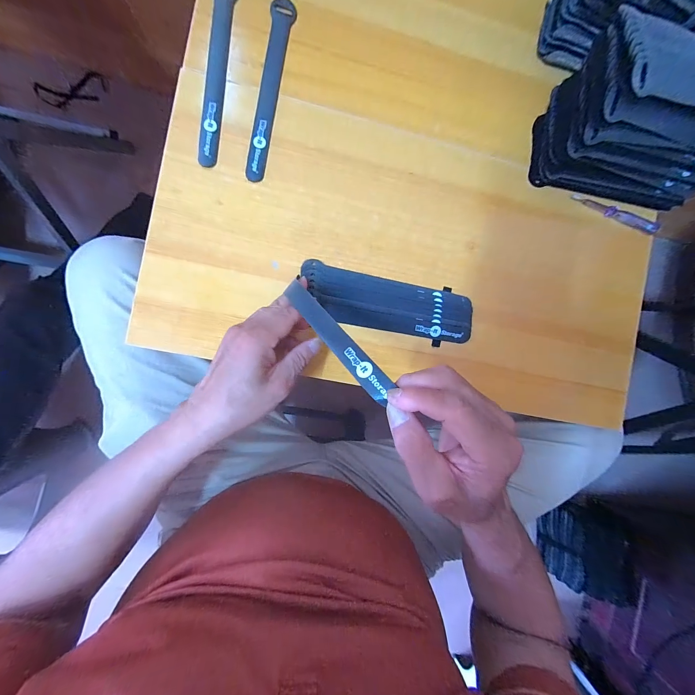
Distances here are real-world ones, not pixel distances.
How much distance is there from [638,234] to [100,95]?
48.13 inches

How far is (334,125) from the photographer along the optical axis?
0.34 meters

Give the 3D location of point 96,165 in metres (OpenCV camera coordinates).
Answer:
(-0.734, -0.531, 0.856)

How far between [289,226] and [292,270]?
4.8 centimetres

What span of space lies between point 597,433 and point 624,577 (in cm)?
80.8

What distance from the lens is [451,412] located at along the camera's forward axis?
17.9 cm

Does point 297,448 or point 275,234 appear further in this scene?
point 297,448

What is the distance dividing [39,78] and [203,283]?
0.87 m

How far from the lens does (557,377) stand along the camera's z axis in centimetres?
37.8

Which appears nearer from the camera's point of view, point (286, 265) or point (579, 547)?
point (286, 265)

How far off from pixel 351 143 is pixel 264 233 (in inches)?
5.73

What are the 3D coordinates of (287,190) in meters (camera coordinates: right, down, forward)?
(-0.066, -0.174, 0.323)

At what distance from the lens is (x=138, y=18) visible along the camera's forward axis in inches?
29.41

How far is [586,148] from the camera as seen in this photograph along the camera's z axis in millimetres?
303

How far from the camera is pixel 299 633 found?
0.21m

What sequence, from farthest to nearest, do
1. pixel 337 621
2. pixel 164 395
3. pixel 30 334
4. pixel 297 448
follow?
pixel 30 334
pixel 297 448
pixel 164 395
pixel 337 621

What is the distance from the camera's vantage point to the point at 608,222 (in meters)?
0.37

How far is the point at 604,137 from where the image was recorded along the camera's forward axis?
0.29 m

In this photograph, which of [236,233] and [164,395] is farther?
[164,395]

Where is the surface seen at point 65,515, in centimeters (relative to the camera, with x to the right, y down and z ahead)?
(-23.3, 13.9, 24.1)

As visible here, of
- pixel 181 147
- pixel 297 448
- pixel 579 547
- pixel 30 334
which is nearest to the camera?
pixel 181 147

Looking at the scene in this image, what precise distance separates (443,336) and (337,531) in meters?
0.24

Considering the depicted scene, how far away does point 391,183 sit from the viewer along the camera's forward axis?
0.34m
